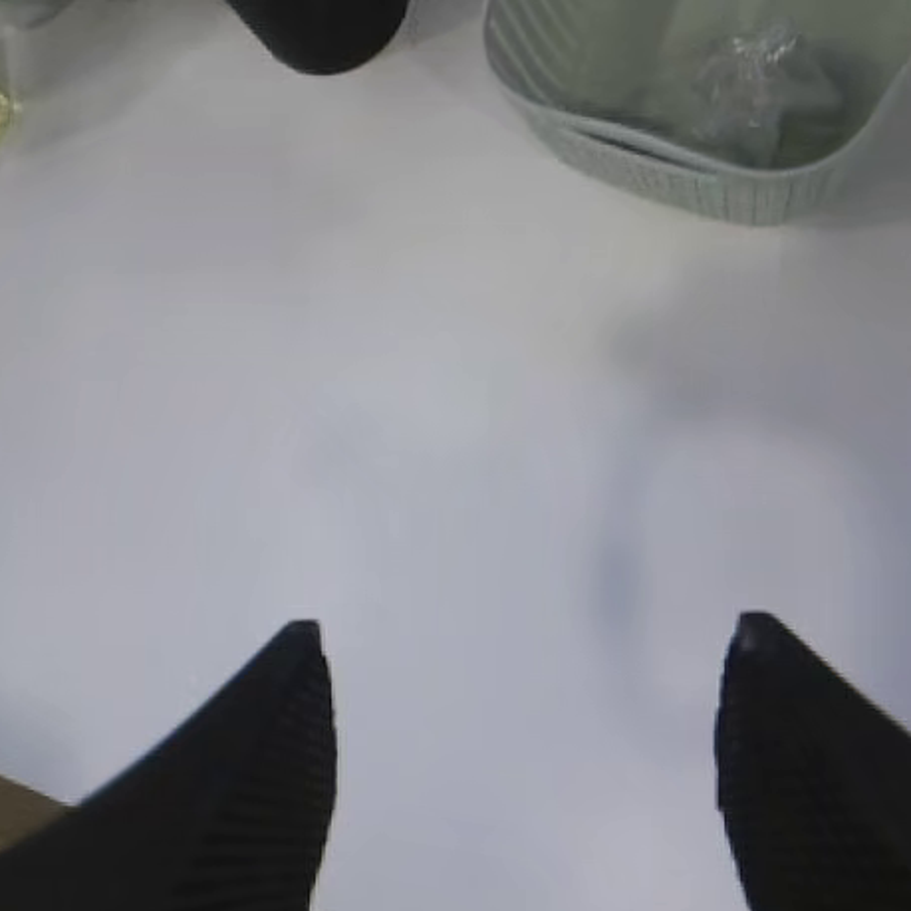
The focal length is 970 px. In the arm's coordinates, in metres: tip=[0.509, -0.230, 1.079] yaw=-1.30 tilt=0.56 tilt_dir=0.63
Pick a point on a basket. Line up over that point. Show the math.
Basket: pixel (576, 60)
Spot straight below the gripper: (657, 563)
Error right in the image ~ -0.032 m
Error up in the image ~ 0.223 m
Image right, in the arm's axes = (cos(yaw), sin(yaw)) = (cos(-1.30), sin(-1.30)) = (0.267, -0.964)
Image up, in the arm's axes = (-sin(yaw), cos(yaw)) = (0.964, 0.267)
Move = error right * image right + error up * image up = -0.032 * (0.267, -0.964) + 0.223 * (0.964, 0.267) = (0.206, 0.090) m
Target = tip + move = (0.509, -0.230) + (0.206, 0.090) = (0.715, -0.140) m
Length of the move = sqrt(0.206**2 + 0.090**2) = 0.225 m
Lined up before the move (within 0.02 m)? 0.225 >= 0.02, so no
